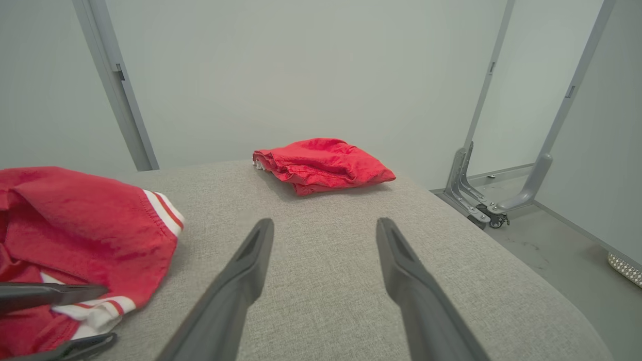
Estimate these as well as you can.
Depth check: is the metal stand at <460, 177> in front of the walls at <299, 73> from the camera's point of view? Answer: Nope.
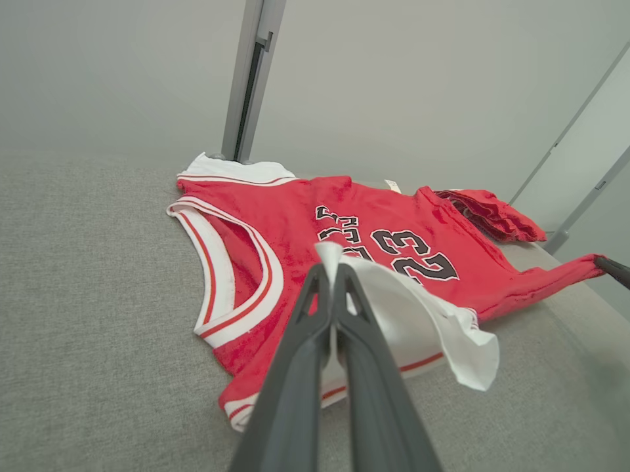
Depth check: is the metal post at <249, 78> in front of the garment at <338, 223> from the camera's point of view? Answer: Nope.
